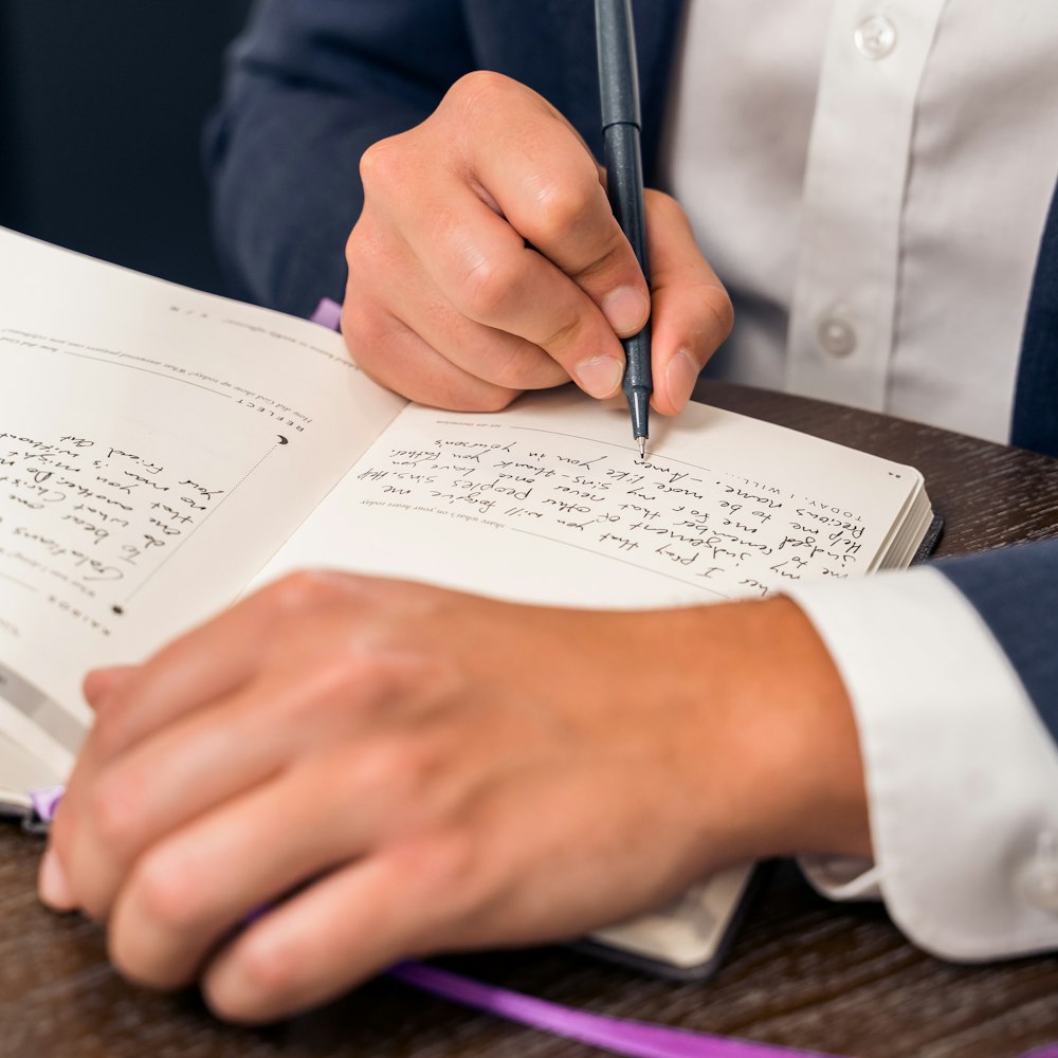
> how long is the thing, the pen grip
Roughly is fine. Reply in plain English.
Looks like 50mm.
